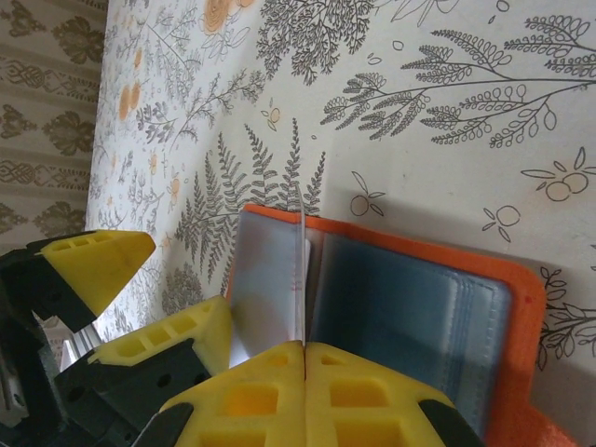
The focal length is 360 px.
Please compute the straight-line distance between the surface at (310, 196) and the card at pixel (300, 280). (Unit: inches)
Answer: It comes to 1.5 inches.
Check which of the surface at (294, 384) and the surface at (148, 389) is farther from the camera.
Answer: It's the surface at (148, 389).
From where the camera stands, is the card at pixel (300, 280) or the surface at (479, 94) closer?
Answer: The closer one is the surface at (479, 94).
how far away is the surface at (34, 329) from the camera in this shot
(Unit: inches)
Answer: It's roughly 7.0 inches from the lens.
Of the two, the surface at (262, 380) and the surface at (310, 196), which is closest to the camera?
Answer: The surface at (262, 380), I think.
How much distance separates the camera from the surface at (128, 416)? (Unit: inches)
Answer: That's 5.4 inches.
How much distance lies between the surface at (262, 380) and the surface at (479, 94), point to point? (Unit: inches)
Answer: approx 3.8 inches
